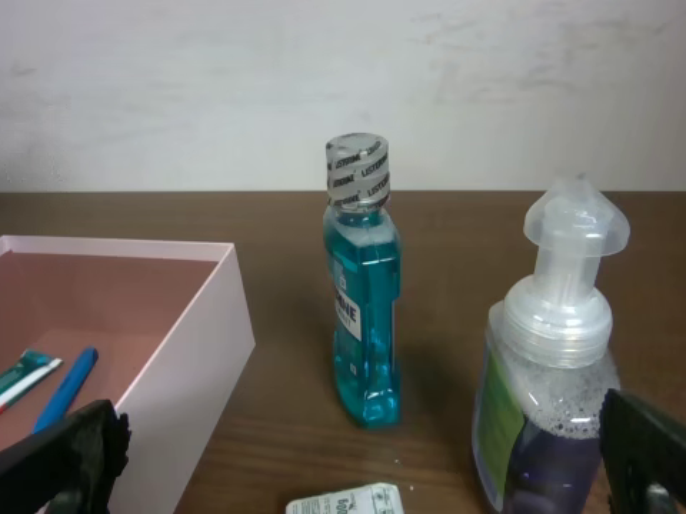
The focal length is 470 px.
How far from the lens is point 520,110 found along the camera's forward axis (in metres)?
0.55

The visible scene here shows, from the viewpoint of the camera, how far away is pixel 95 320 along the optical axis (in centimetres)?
38.1

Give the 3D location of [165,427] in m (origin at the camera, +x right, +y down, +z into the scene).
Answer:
(-0.094, 0.090, 0.243)

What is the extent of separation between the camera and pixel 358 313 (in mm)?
247

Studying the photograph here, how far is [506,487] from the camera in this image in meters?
0.21

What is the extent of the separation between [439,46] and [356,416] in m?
0.43

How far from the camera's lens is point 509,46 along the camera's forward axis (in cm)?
51.6

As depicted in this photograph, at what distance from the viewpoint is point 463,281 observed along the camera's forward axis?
0.43m

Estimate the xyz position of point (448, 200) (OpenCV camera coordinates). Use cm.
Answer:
(13.3, -7.1, 58.6)

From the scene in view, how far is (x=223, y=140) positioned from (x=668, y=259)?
53.1 centimetres

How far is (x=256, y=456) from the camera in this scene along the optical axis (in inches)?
11.07

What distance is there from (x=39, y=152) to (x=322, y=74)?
1.443ft

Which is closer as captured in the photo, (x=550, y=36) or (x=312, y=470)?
(x=312, y=470)

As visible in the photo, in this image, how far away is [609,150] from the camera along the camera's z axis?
56.2 cm

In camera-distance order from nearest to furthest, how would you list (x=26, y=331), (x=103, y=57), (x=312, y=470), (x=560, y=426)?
(x=560, y=426) < (x=312, y=470) < (x=26, y=331) < (x=103, y=57)

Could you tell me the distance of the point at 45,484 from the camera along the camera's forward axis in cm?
7.2

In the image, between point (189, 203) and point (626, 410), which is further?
point (189, 203)

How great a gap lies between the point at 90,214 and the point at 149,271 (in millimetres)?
349

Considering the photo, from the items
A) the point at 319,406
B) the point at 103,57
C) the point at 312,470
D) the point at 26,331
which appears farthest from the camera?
the point at 103,57

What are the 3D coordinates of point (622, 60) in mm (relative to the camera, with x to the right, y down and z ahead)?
(309, -217, 508)

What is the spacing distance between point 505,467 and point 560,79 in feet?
1.55

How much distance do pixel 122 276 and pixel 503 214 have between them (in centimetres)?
41.2

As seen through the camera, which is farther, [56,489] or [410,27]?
[410,27]
